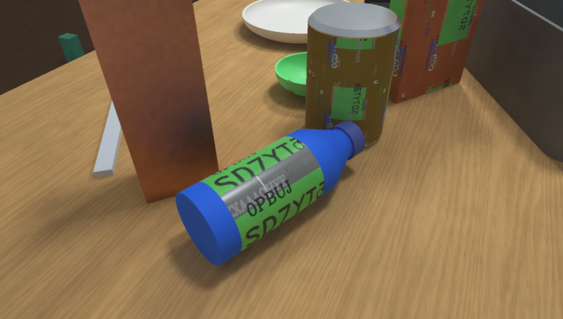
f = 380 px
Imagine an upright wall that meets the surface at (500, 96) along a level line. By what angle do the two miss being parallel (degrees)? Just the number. 0
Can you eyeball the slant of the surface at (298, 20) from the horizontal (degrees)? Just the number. 0
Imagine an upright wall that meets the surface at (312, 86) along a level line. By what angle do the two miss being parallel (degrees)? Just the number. 0
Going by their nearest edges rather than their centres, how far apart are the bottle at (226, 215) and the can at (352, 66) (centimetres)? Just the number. 0.4
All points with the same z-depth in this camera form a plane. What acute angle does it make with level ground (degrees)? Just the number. 51
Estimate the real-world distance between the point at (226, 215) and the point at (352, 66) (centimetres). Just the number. 15.1
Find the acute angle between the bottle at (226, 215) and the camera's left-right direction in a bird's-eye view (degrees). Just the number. 41
